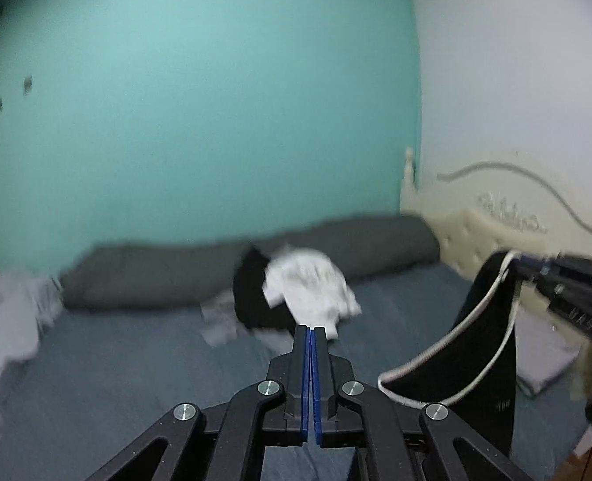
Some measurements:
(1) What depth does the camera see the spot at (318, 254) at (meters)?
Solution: 1.199 meters.
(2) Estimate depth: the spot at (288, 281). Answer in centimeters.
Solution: 100.7 centimeters.
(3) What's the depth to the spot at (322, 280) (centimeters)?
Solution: 105.7 centimeters.
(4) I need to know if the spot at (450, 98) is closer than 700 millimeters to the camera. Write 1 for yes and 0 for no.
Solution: 0
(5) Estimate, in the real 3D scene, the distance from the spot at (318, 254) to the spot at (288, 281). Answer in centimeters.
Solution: 25.0 centimeters.
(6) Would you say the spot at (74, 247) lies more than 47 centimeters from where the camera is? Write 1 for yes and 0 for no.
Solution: 1
